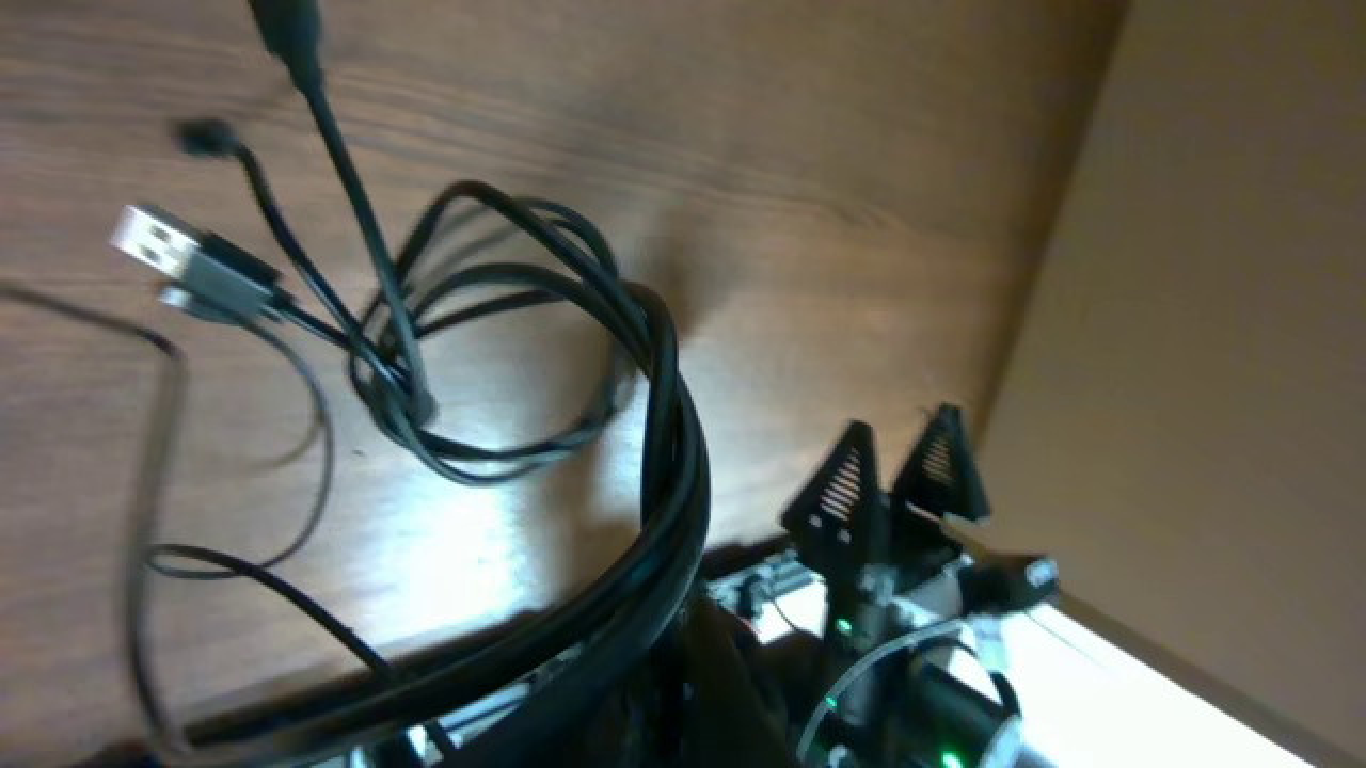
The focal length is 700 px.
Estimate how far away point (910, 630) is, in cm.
41.9
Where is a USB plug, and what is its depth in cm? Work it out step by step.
Location: (225, 289)
Edge pixels: (179, 308), (215, 236)
Apparent size = √((215 − 179)² + (308 − 236)²) = 80 px
Real size ≈ 3.6 cm
Distance from the camera = focal length × real size / apparent size = 700 × 3.6 / 80 = 31.5 cm
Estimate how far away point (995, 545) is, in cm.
95.4
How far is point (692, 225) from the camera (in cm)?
48.3
